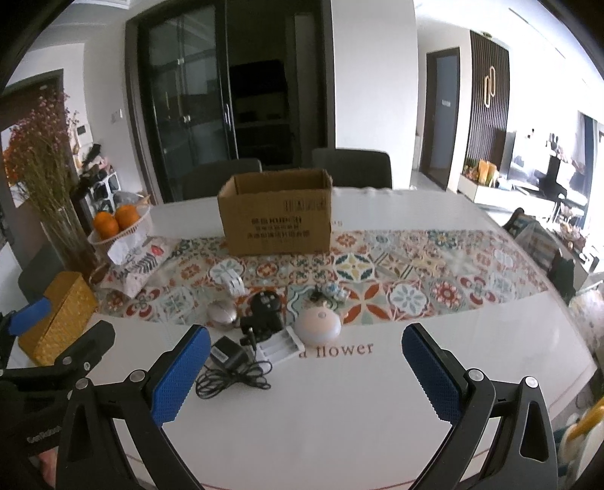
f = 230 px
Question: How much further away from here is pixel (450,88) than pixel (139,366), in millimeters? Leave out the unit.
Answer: 1962

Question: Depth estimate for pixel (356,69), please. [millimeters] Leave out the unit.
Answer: 1130

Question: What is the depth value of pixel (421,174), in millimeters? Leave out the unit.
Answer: 3343

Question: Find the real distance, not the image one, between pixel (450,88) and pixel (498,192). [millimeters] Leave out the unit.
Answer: 1828

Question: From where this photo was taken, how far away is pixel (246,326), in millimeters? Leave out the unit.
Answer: 351

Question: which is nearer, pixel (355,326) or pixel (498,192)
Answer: pixel (355,326)

